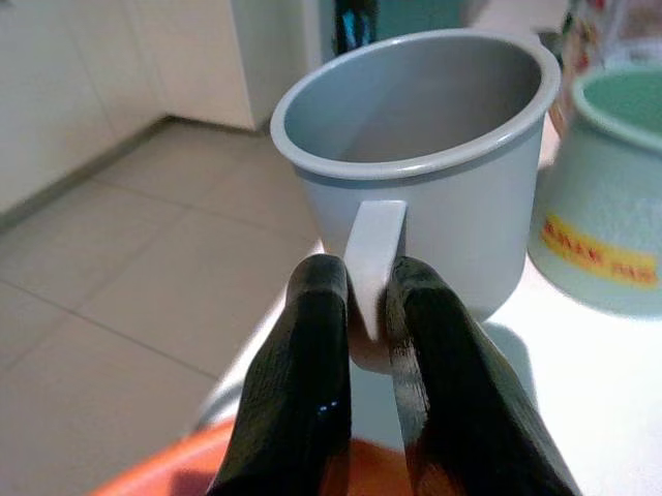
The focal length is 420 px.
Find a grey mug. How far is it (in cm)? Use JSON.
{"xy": [456, 196], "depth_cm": 11.4}
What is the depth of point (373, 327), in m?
0.10
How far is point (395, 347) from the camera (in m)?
0.08
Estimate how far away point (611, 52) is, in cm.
24.0
